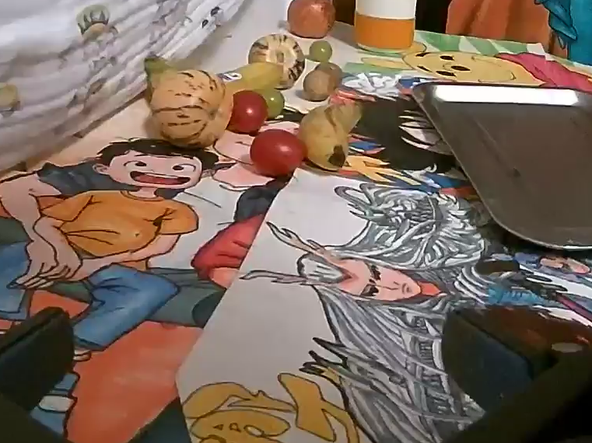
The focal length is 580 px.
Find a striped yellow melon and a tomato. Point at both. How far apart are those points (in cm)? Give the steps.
Striped yellow melon: at (189, 102), depth ≈ 36.5 cm
Tomato: at (275, 151), depth ≈ 34.9 cm
Difference across the image ≈ 6.3 cm
Depth difference = 36.5 - 34.9 = 1.6 cm
Distance = √(difference across the image² + depth difference²) = √(6.3² + 1.6²) = 6.5 cm
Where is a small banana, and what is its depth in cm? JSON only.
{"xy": [327, 127], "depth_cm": 35.2}
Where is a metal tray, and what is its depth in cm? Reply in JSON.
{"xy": [561, 169], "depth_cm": 38.5}
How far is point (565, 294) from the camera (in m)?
0.236
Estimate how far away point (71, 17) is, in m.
0.299
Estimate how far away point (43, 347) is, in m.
0.111
